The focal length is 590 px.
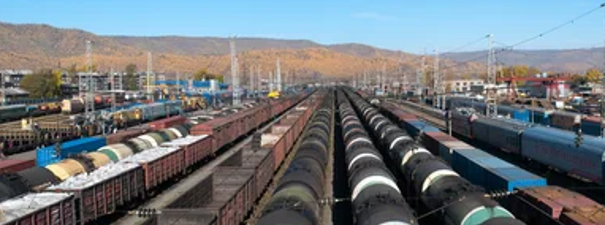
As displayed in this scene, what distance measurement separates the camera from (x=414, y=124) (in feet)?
173

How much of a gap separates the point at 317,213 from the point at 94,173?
13.4m

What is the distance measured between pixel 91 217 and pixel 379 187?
1251 centimetres

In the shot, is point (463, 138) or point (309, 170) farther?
point (463, 138)

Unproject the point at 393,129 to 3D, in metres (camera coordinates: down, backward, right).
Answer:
(1.22, -42.97, 6.69)

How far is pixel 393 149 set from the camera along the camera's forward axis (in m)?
35.0

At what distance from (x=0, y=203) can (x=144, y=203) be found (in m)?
10.7

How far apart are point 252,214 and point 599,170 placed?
60.6ft

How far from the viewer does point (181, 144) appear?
41152mm

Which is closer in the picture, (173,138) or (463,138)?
(173,138)

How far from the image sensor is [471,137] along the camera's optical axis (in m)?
59.4

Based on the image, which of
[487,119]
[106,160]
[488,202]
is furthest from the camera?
[487,119]

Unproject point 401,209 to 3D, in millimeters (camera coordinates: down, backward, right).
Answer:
(2891, -17342, 2942)

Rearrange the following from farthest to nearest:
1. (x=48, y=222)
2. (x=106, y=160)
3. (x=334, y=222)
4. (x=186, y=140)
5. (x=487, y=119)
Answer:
(x=487, y=119)
(x=186, y=140)
(x=106, y=160)
(x=334, y=222)
(x=48, y=222)

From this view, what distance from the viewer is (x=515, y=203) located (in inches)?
926

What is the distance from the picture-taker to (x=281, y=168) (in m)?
43.4

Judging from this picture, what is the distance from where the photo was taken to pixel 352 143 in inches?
1369

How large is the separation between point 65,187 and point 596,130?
4730cm

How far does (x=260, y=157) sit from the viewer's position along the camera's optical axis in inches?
1279

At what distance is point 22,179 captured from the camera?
88.6 feet

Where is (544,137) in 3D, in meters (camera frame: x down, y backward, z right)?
(1.67, -39.26, 16.47)

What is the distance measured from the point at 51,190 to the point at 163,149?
13880 millimetres

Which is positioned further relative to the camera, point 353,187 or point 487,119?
point 487,119
